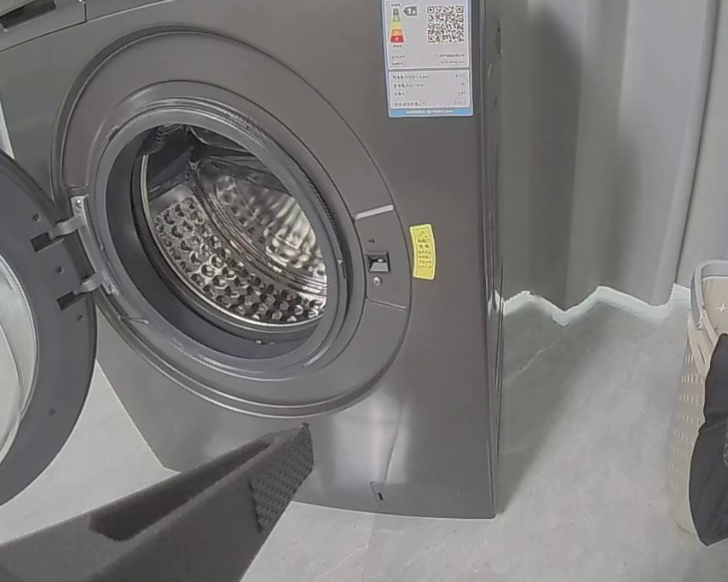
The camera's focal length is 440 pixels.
Judging by eye, the spot at (x=231, y=423) is 0.647 m from the camera.
Judging by eye, the drum at (x=235, y=228) is 0.800 m from the camera.
Judging by eye, the spot at (x=248, y=36) is 0.336 m from the camera.
Judging by eye, the spot at (x=359, y=319) is 0.471 m from the camera.
Judging by eye, the spot at (x=195, y=343) is 0.583 m from the camera.
Judging by eye, the spot at (x=508, y=401) is 0.841 m from the camera.
Along the camera's viewing axis, the spot at (x=297, y=19) is 0.315 m out.
